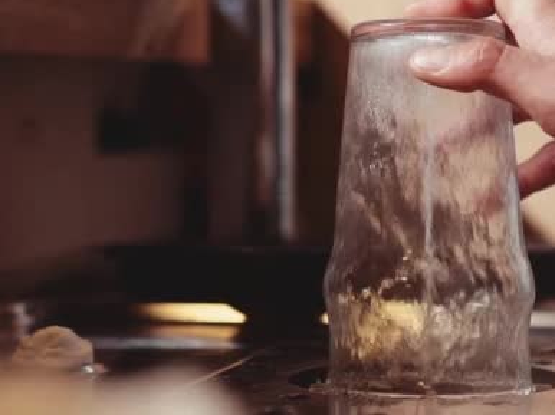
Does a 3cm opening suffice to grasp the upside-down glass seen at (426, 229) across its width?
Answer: no
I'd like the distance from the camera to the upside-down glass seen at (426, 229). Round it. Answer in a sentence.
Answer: The upside-down glass seen at (426, 229) is at a depth of 87cm.
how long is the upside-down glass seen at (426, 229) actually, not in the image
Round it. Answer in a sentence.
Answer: The object referred to as the upside-down glass seen at (426, 229) is roughly 15cm long.
